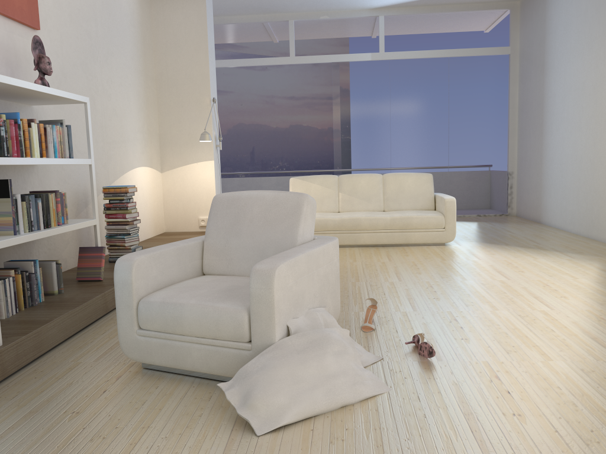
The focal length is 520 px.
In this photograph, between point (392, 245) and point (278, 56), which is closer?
point (392, 245)

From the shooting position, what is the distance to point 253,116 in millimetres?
14351

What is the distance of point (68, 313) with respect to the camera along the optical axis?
315 centimetres

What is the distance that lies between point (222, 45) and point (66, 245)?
35.6ft

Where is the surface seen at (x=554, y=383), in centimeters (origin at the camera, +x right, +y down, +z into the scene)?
(112, 70, 233)

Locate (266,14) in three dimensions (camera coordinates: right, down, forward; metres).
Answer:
(-0.64, -3.66, 9.02)

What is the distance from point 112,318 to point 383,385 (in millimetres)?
2071

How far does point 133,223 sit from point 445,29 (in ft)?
25.6

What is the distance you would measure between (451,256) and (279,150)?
10007mm

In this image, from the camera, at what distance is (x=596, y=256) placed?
525 cm

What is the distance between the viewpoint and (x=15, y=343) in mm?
2641

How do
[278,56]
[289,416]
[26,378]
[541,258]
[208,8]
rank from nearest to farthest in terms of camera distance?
[289,416] → [26,378] → [541,258] → [208,8] → [278,56]

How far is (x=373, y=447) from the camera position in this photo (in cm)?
185

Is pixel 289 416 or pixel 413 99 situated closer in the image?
pixel 289 416

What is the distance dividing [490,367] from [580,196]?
4960 mm

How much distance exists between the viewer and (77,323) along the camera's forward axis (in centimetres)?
326

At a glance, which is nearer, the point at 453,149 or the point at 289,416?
the point at 289,416

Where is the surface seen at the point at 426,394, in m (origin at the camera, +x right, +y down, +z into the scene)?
(0.53, 0.72, 2.26)

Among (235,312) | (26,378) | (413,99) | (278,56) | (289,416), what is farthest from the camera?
(278,56)

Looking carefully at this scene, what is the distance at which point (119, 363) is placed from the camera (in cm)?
273

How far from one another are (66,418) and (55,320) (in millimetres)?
1001

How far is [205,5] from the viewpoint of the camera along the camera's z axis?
21.6ft

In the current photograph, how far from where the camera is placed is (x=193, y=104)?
675 cm
